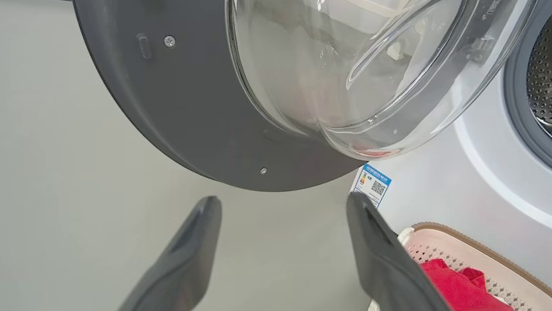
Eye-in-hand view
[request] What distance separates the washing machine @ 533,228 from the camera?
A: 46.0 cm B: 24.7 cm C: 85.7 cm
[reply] A
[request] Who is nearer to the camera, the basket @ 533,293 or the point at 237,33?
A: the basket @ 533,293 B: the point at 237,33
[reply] B
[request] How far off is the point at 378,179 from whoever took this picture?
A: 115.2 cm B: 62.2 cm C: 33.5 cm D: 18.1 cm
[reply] B
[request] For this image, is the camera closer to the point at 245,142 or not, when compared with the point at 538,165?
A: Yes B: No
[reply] A
